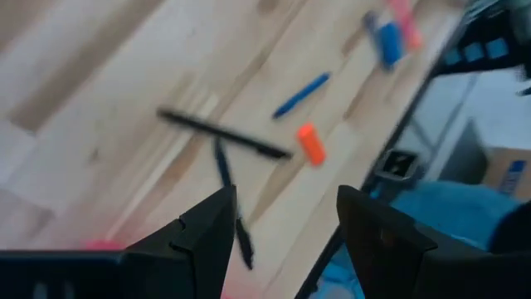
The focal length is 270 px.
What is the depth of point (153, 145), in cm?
23.1
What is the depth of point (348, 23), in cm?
32.4
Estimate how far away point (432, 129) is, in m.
1.992
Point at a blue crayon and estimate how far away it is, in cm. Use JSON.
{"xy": [300, 95], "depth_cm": 29.8}
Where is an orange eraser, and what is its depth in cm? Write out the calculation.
Location: (311, 143)
Opposite edges: (302, 125), (321, 163)
Size in pixels = sqrt((321 - 302)**2 + (163 - 125)**2) = 42 px
Real size ~ 5.2 cm
Distance = focal length * real size / size in pixels = 270 * 5.2 / 42 = 33.4 cm
